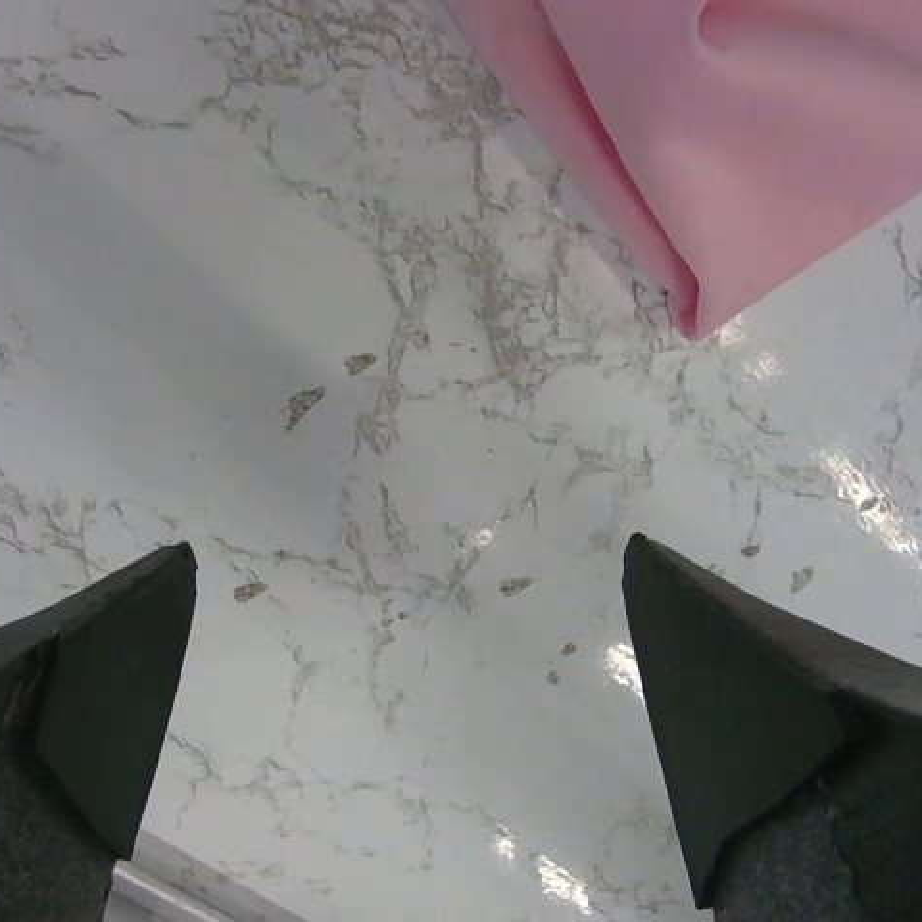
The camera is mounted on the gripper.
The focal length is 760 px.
- Report the distance the pink cloth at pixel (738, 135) lies ahead of the fingertips along the gripper's heading. Measure in m. Round it. Answer in a sentence.
- The forward offset of the pink cloth from the gripper's fingertips along the approach axis is 0.09 meters.
- Lateral offset direction of the pink cloth relative to the TCP: left or right? Answer in a sentence.
- The side of the gripper that the pink cloth is on is the right.
